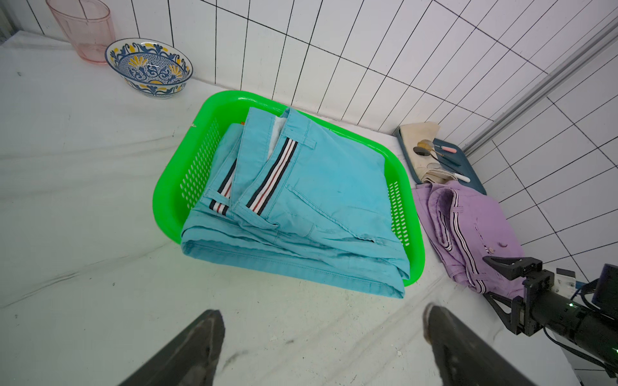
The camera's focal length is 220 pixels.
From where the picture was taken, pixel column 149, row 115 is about 15in away.
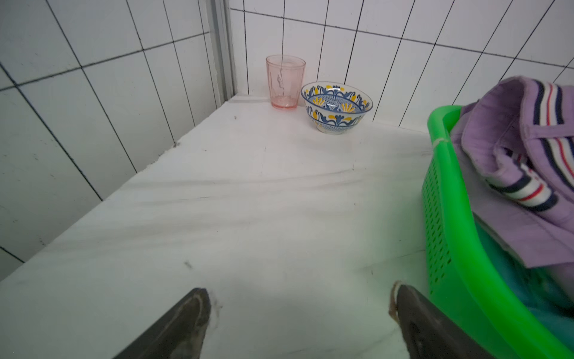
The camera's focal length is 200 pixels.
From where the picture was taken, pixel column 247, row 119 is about 14in away.
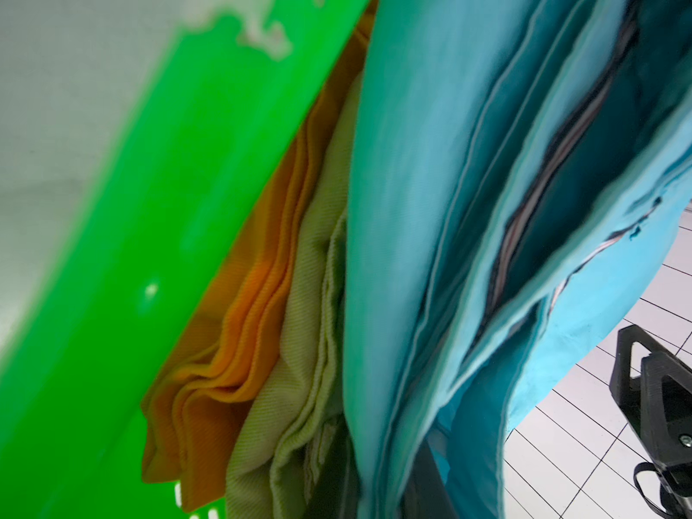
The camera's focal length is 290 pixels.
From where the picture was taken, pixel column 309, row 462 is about 4in away.
